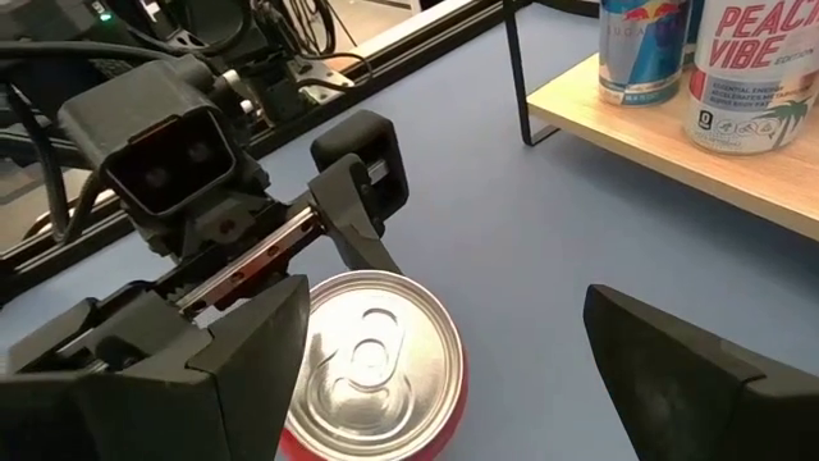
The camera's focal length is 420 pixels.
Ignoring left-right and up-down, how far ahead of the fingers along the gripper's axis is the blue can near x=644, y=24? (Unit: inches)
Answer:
7.2 inches
